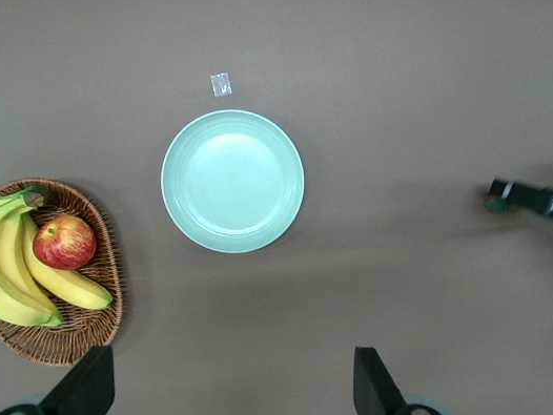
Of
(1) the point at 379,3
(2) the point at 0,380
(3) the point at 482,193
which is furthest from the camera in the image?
(2) the point at 0,380

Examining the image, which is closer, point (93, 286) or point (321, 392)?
point (93, 286)

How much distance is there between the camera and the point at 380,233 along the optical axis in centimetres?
59.4

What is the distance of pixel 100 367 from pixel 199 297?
1.584 ft

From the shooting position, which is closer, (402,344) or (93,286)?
(93,286)

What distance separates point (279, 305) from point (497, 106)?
41.6 cm

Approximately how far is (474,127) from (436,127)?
0.052m

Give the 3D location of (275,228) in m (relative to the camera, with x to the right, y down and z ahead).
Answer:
(-0.001, 0.029, 0.573)

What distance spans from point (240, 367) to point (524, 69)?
1.928 feet

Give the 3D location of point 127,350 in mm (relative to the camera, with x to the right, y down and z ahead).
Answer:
(-230, 221, 622)

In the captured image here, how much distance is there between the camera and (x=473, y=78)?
1.837ft

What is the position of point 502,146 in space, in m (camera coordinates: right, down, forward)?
(0.314, -0.085, 0.575)

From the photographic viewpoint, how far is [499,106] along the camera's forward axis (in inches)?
22.30

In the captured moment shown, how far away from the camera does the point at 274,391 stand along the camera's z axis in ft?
2.080

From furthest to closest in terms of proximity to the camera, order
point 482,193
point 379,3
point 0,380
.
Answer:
point 0,380 > point 482,193 > point 379,3

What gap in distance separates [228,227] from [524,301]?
1.469 feet

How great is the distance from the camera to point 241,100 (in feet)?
1.845

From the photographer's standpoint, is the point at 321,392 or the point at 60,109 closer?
the point at 60,109

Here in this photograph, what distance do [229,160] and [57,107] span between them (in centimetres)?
25.7

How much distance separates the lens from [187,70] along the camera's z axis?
0.556 meters

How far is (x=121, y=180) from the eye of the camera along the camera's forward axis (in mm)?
580

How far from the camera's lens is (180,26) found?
546 millimetres

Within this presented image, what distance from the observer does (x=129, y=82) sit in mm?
558
